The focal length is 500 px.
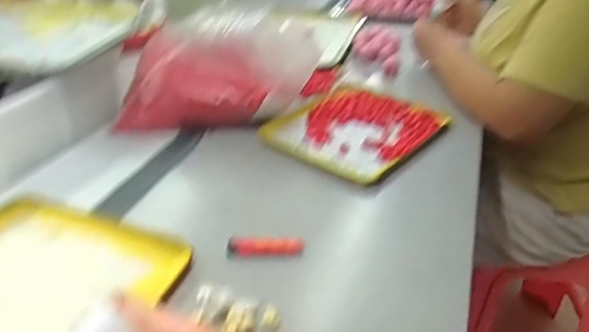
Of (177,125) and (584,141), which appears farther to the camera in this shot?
(584,141)

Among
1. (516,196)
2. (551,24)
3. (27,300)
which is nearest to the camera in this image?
(27,300)

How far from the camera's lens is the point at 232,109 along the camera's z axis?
70.9cm

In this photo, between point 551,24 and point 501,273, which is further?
point 501,273

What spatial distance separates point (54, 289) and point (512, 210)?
2.551 feet

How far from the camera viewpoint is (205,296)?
1.476 feet

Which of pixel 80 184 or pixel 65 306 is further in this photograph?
pixel 80 184

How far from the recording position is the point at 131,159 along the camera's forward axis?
29.11 inches

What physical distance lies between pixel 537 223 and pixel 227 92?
1.949 feet

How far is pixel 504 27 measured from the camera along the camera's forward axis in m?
0.828

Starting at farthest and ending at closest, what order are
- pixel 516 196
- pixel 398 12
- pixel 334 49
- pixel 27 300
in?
1. pixel 398 12
2. pixel 334 49
3. pixel 516 196
4. pixel 27 300

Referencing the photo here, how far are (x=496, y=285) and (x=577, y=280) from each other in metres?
0.177

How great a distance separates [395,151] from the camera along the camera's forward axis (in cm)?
70.0

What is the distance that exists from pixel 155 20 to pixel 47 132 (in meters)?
0.481

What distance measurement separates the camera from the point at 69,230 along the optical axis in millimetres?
567

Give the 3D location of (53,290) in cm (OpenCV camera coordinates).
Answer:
(-26.8, 13.8, 55.9)

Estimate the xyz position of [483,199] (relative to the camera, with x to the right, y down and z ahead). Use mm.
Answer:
(369, 65, 984)

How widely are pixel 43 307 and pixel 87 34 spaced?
0.435 m

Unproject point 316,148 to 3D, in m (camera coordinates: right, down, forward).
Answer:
(0.030, -0.024, 0.696)

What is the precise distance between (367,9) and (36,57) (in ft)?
2.450

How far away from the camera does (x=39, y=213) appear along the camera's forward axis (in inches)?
21.94

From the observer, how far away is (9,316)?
1.759 ft

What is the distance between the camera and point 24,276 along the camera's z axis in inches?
21.56
